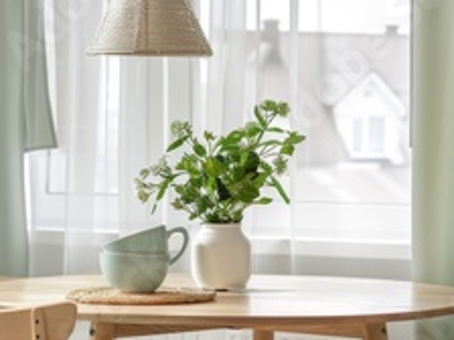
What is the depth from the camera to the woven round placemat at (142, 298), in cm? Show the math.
Edges: (67, 296), (215, 296)
Real span across the line of sight ≈ 29.9 cm
Span in the image = 215 - 67 = 148 px
Focal length ≈ 1490 px
Distance from the camera = focal length · real span / span in the image = 1490 · 29.9 / 148 = 301.0 cm
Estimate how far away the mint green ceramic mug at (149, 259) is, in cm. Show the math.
Edges: (100, 267), (188, 242)
Real span across the line of sight ≈ 18.9 cm
Span in the image = √((188 - 100)² + (267 - 242)²) = 91 px
Distance from the camera = focal length · real span / span in the image = 1490 · 18.9 / 91 = 309.5 cm
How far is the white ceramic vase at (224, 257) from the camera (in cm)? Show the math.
Edges: (219, 223), (219, 291)
Real span across the line of sight ≈ 14.7 cm
Span in the image = 291 - 223 = 68 px
Distance from the camera = focal length · real span / span in the image = 1490 · 14.7 / 68 = 322.1 cm
